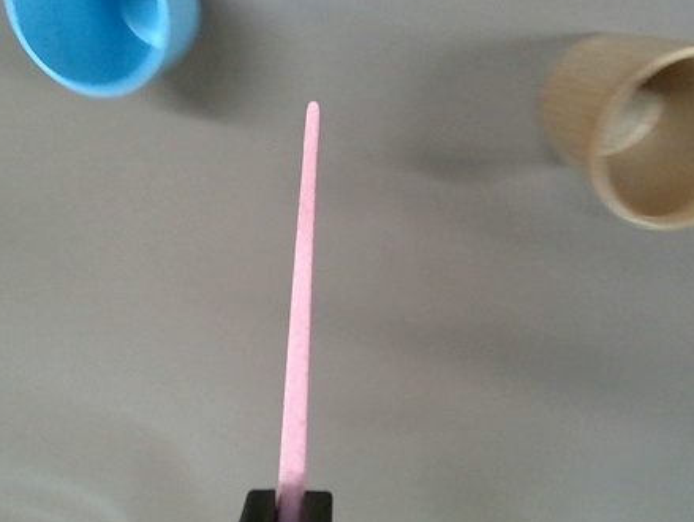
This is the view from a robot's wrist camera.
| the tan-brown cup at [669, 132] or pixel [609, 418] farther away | Pixel [609, 418] |
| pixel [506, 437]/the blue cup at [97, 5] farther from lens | Pixel [506, 437] |
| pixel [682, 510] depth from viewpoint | 52.6 centimetres |
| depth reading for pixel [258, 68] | 40.5 centimetres |
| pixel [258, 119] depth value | 41.7 centimetres |
